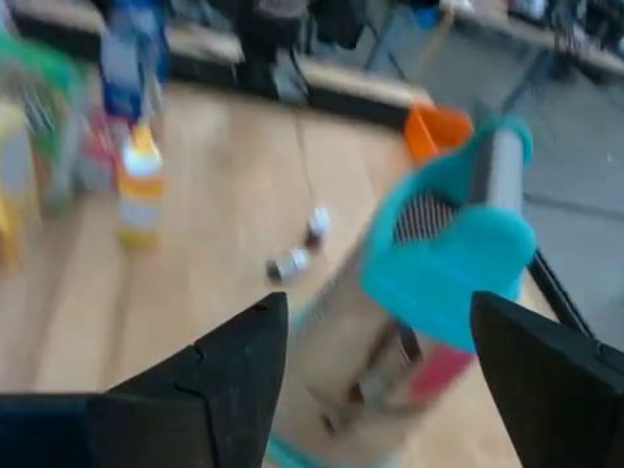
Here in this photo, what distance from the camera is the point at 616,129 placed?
4.209m

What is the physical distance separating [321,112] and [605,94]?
19.075ft

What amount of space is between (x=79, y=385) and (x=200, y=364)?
0.925 feet

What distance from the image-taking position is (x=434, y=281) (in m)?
0.179

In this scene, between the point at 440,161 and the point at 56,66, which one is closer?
the point at 440,161

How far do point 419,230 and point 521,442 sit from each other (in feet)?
0.485

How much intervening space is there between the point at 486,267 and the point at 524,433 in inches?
3.78

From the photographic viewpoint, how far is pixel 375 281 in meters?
0.195

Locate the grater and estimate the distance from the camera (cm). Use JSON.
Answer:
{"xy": [446, 261], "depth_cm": 17.2}

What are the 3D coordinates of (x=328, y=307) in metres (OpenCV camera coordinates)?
(0.010, 0.043, 0.249)

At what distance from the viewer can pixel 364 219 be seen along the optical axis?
523mm

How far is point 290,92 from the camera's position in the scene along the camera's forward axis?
2.083ft

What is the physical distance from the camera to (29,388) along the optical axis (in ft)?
0.942

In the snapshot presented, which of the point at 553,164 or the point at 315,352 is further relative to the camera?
the point at 553,164

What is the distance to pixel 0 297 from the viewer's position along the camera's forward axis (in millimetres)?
322

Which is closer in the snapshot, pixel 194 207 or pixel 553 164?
pixel 194 207

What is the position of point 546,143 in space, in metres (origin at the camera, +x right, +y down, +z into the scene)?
(1.914, -0.736, 3.300)

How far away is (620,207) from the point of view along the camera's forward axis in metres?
2.919
